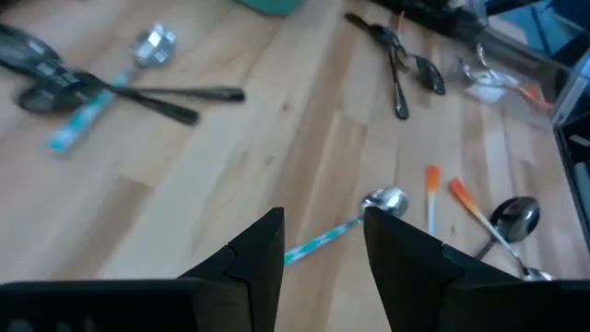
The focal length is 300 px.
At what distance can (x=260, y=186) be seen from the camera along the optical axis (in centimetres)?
28.8

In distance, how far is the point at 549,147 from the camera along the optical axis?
463 mm

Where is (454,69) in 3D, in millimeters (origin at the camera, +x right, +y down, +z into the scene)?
(261, -166, 496)

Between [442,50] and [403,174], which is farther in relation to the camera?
[442,50]

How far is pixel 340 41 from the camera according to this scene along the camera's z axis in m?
0.443

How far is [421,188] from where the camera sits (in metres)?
0.345

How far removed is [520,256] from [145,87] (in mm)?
451

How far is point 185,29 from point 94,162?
203mm

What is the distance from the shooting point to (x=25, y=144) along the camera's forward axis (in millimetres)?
245

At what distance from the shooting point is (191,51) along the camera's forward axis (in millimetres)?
349

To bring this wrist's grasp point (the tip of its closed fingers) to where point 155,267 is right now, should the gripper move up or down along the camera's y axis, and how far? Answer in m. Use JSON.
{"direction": "down", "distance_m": 0.057}

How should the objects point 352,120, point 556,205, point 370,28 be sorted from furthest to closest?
point 370,28
point 556,205
point 352,120

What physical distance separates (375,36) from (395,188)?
0.932ft

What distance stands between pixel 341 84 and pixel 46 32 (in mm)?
331

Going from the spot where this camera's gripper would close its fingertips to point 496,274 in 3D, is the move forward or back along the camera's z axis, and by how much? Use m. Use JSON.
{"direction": "back", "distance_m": 0.049}

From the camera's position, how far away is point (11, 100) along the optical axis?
0.850 ft

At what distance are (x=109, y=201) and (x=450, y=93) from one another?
467mm

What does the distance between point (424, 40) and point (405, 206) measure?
0.350m

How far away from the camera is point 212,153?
0.954 feet

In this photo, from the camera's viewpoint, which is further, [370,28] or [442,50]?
[442,50]

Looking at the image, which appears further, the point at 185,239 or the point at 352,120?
the point at 352,120

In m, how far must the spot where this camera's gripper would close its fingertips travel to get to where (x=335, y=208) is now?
0.193

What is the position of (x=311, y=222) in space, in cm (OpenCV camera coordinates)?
(1.3, 5.1, 28.5)

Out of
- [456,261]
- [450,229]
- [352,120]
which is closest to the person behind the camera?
[456,261]

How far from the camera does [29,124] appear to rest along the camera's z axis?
25.4 centimetres

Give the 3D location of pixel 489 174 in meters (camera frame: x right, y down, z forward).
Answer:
(0.253, 0.007, 0.391)

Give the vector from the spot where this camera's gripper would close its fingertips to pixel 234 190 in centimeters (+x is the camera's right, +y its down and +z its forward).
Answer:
(-6.9, 0.1, 16.9)
